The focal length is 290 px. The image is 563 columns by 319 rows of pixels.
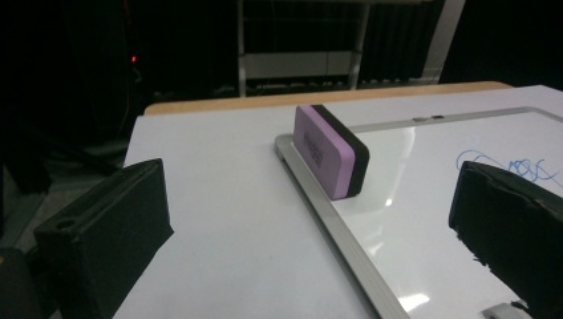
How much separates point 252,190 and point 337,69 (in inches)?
69.17

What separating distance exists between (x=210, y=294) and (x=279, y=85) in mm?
1906

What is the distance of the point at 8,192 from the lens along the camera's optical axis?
3.715ft

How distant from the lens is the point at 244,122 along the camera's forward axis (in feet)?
1.34

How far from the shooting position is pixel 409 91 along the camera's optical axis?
61.0 centimetres

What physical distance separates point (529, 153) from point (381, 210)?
24.0cm

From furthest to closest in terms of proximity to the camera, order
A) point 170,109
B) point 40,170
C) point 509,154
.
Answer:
point 40,170 > point 170,109 > point 509,154

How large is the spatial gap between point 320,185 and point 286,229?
62 mm

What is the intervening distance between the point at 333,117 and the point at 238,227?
5.65 inches

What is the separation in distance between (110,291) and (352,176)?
20.7 cm

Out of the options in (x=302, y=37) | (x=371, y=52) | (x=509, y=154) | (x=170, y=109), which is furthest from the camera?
(x=371, y=52)

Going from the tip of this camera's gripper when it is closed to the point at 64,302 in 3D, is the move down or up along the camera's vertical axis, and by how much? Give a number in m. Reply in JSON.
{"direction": "down", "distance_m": 0.022}

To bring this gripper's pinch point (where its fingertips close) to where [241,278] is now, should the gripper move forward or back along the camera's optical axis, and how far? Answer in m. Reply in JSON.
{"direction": "forward", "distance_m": 0.083}

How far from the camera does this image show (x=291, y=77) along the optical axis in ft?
6.11

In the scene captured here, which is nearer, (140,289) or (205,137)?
(140,289)

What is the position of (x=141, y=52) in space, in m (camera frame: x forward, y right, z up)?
(1.736, -0.849, 0.650)

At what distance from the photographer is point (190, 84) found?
1774mm

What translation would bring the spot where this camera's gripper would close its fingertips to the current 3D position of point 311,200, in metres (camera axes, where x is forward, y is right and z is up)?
(0.145, 0.017, -0.029)

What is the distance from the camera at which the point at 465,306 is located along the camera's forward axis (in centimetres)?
18.3

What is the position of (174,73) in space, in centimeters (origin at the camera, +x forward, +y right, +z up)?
(176.7, -65.8, 52.9)

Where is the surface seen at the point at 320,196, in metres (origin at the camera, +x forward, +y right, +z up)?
(0.264, 0.036, -0.033)

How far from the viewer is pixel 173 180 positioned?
0.946 ft

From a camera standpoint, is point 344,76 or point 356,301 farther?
point 344,76

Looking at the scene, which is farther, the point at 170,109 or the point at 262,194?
the point at 170,109

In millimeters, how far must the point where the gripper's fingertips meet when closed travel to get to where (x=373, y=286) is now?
118

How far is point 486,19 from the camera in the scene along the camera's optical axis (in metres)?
1.18

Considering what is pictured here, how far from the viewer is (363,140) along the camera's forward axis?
0.36 metres
